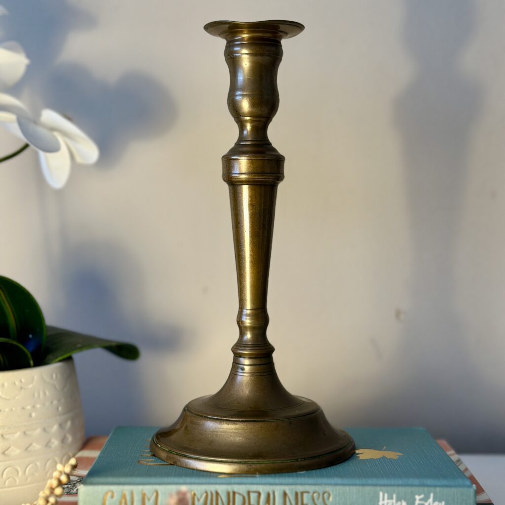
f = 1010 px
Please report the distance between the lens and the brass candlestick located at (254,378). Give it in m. 0.536 meters.
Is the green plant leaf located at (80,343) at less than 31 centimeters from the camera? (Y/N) N.
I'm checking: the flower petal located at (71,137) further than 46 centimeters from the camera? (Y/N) Y.
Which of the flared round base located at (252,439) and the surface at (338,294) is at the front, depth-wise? The flared round base located at (252,439).
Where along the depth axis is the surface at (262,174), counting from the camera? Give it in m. 0.528 meters.
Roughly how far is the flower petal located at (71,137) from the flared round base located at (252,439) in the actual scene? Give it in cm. 22.7 centimeters.
